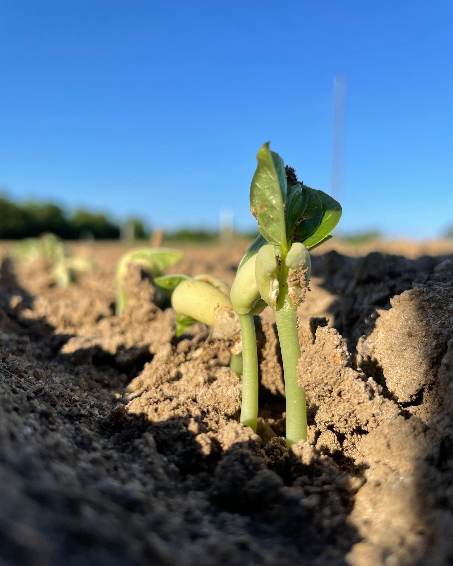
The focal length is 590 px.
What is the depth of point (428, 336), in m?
0.164
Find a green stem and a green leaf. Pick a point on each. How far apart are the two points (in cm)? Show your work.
Green stem: pixel (291, 372), depth ≈ 15.1 cm
Green leaf: pixel (269, 196), depth ≈ 14.6 cm
Difference across the image ≈ 4.5 cm
Depth difference = 15.1 - 14.6 = 0.5 cm
Straight-line distance = √(difference across the image² + depth difference²) = √(4.5² + 0.5²) = 4.5 cm
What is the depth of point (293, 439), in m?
0.151
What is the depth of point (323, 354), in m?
0.159
